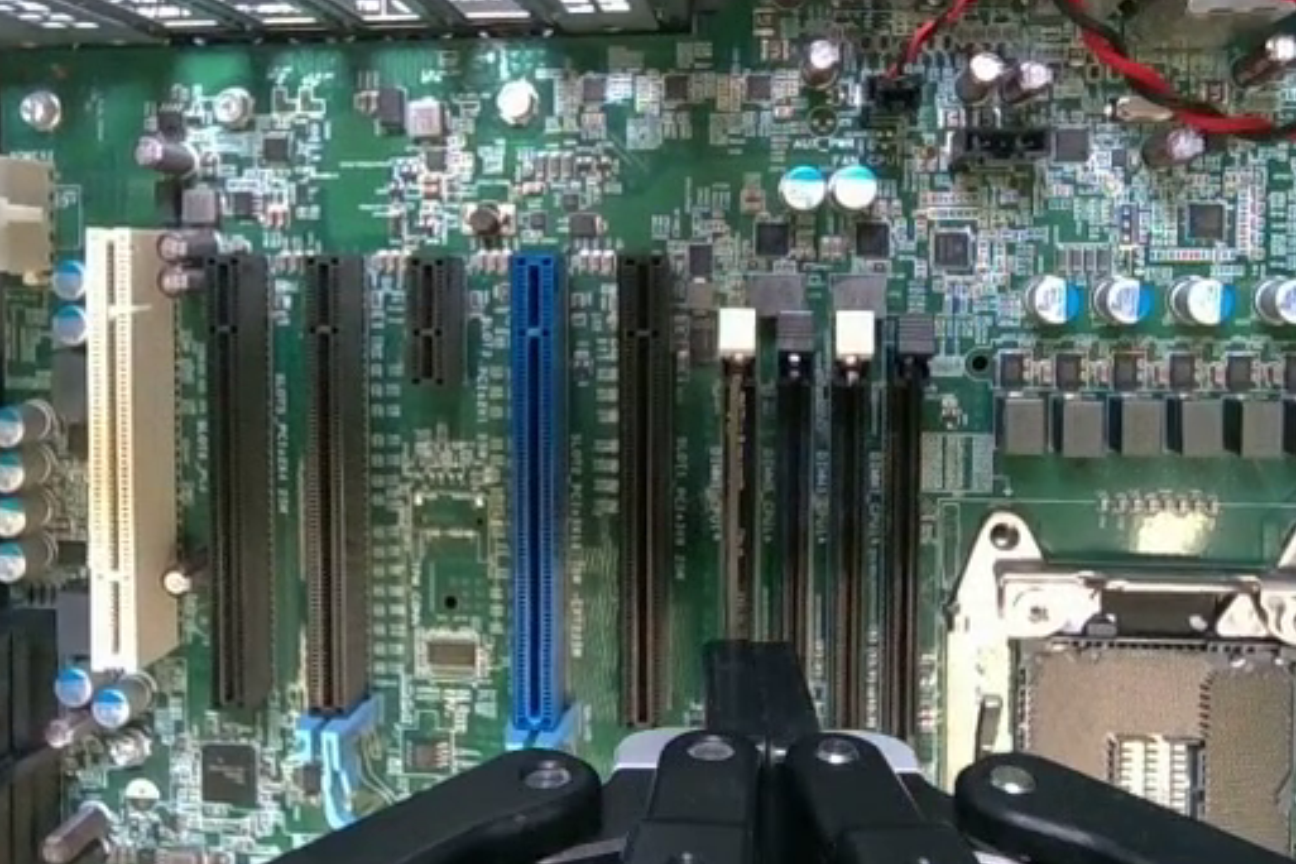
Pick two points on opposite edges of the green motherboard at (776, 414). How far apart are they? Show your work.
Physical span: about 13.3 cm
Endpoints: (719, 13), (816, 696)
Span in the image = sqrt((816 - 719)^2 + (696 - 13)^2) = 690 px
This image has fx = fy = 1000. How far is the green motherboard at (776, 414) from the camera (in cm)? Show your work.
Distance = focal length * physical span / span in the image = 1000 * 13.3 / 690 = 19.3 cm
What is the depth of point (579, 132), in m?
0.194
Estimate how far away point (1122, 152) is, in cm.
18.4
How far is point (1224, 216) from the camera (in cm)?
18.2
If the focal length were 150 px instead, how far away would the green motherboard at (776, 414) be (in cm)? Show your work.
Distance = focal length * physical span / span in the image = 150 * 13.3 / 690 = 2.9 cm
